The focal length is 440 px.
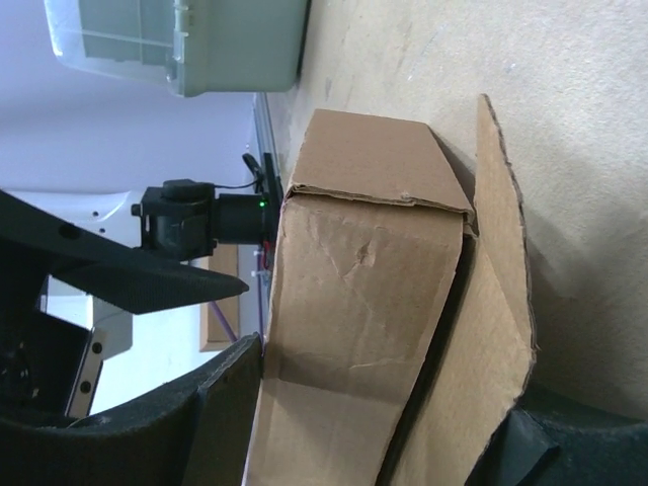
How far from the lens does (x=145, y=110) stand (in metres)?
0.727

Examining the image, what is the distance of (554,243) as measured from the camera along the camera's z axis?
0.122 meters

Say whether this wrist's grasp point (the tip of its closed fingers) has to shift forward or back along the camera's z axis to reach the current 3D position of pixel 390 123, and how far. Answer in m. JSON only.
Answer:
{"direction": "forward", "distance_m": 0.038}

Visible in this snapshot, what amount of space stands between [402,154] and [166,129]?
69.4 cm

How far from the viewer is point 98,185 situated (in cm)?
81.9

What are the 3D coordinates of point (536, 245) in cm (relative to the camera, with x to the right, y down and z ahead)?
(6.4, 0.1, 12.9)

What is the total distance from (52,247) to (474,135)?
0.180 m

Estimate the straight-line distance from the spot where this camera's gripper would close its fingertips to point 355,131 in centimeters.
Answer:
7.4

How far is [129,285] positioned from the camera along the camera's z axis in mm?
212

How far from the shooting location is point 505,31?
14.4 centimetres

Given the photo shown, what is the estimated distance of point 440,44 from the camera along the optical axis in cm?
18.5

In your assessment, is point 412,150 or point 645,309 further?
point 412,150

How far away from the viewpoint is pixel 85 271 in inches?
8.07

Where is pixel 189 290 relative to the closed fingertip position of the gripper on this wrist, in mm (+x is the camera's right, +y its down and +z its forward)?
(-72, -6, 67)

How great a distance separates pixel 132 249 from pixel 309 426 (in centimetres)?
12.3

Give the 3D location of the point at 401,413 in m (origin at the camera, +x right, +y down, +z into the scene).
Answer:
(0.023, 0.051, 0.128)

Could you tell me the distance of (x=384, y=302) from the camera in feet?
0.385

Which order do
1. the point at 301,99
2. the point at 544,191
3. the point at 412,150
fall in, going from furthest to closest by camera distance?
1. the point at 301,99
2. the point at 412,150
3. the point at 544,191

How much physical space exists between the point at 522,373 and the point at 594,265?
5.1 cm

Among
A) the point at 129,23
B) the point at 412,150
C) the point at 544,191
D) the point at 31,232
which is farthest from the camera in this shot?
the point at 129,23

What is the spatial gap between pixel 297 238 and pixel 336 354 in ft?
0.117

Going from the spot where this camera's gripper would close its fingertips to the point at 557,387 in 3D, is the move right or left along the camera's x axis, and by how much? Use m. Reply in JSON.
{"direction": "right", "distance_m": 0.058}

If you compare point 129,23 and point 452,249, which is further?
point 129,23

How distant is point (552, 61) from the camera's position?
12.3cm

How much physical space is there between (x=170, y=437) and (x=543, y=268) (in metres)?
0.108

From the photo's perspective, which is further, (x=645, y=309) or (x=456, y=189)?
(x=456, y=189)

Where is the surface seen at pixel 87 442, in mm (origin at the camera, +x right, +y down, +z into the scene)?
(-27, 23, 51)
